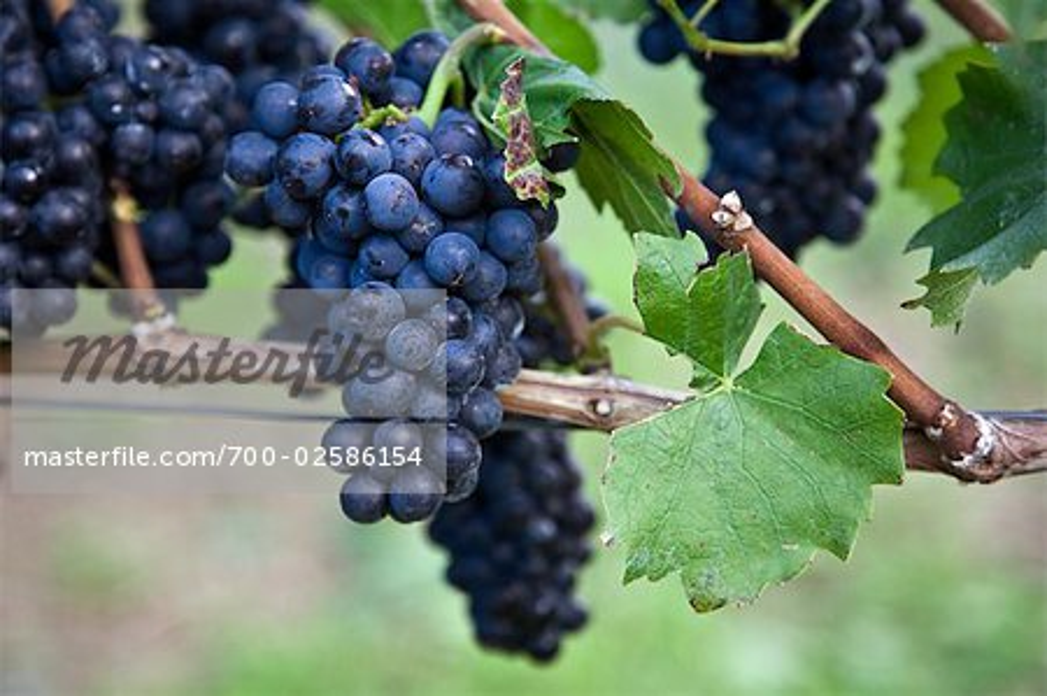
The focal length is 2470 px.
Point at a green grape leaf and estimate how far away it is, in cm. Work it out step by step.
Position in the image: (748, 448)
Edges: (734, 601), (743, 257)
Span in pixels = √((743 - 734)² + (601 - 257)²) = 344 px
Physical span ≈ 9.5 cm
Distance from the camera = focal length × physical span / span in pixels = 2470 × 9.5 / 344 = 68.2 cm
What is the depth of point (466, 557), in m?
0.93
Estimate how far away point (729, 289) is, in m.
0.68
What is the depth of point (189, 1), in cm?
84.8
